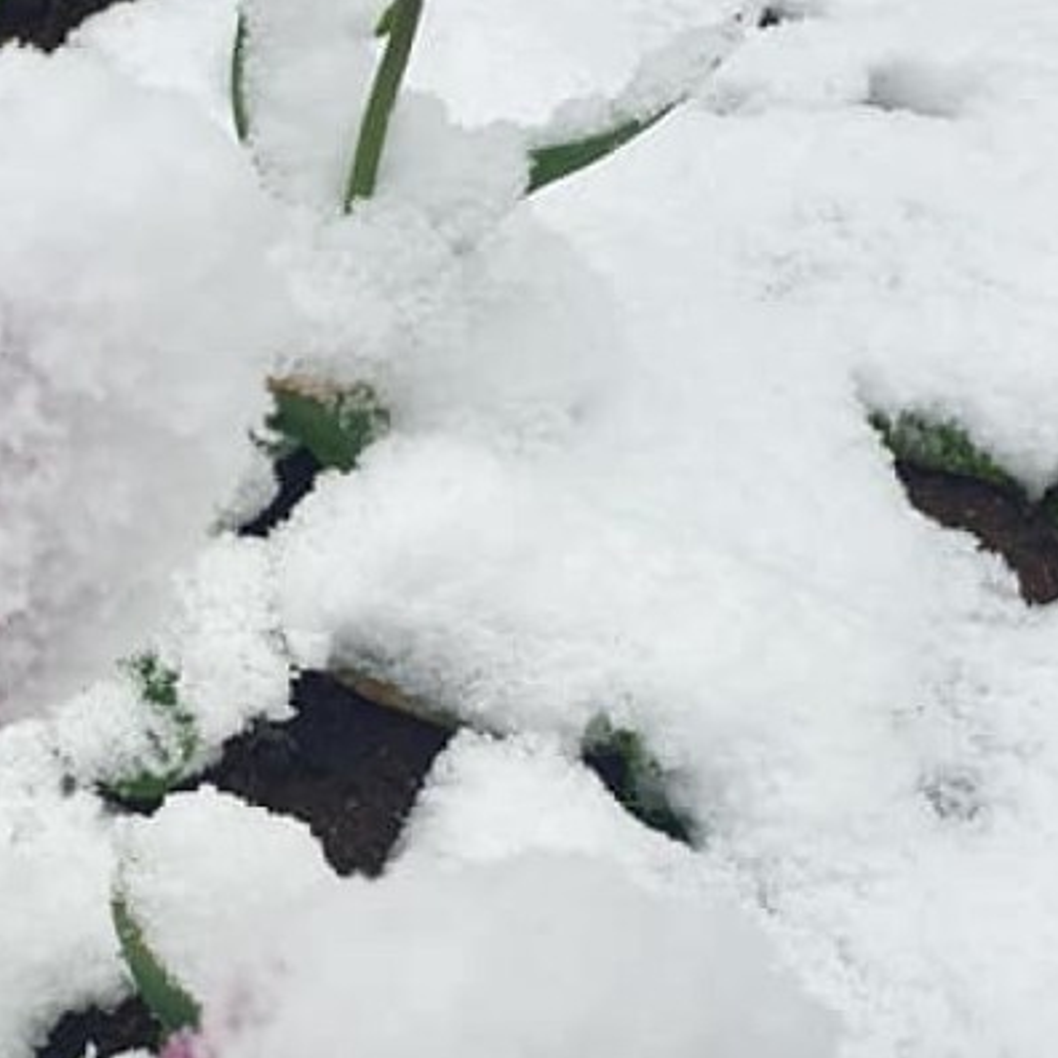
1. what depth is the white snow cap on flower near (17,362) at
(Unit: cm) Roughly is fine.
31 centimetres, roughly.
